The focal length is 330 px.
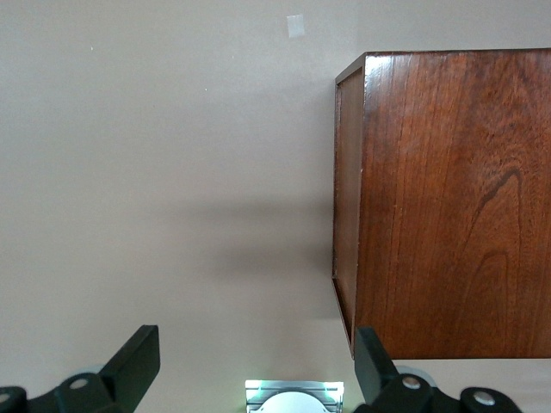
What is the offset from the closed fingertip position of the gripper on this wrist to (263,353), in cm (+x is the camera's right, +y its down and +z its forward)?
(-1.8, 21.7, 48.4)

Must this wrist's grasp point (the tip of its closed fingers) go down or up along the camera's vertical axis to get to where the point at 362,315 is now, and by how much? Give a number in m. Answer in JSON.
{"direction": "down", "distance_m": 0.060}

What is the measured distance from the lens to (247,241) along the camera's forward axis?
0.589 metres

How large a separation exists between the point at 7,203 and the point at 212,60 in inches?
17.19

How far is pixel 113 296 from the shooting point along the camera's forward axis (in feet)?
2.041

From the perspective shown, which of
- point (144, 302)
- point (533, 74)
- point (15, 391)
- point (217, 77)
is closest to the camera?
point (15, 391)

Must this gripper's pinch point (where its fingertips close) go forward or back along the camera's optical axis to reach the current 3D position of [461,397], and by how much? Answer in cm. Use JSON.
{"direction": "back", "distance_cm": 6.7}

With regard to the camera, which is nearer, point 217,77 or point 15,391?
point 15,391

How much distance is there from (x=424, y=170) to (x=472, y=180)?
0.052 metres

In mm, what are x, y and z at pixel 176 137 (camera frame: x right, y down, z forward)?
(-166, -119, 544)

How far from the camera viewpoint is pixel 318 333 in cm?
63.4

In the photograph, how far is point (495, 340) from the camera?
0.392 meters

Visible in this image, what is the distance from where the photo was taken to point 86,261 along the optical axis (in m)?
0.605

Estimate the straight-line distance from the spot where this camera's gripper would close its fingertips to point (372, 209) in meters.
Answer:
0.227

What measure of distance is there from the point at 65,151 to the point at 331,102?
44.6 cm

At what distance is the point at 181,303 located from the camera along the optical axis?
2.045ft

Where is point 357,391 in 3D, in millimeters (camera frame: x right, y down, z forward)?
(160, 365, 669)

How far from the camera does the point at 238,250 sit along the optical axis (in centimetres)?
59.4

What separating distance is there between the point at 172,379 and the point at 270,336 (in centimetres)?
22.4

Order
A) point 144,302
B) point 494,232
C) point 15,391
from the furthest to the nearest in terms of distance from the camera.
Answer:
point 144,302, point 494,232, point 15,391

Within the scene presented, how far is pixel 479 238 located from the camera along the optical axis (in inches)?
14.14

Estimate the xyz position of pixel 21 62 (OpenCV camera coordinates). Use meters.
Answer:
(-0.401, -0.232, 0.519)

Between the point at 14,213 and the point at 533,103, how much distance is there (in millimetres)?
768

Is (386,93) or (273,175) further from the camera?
(273,175)

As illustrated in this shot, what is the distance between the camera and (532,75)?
31.5cm

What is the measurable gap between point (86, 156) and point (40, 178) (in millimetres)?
93

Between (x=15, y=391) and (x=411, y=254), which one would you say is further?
(x=411, y=254)
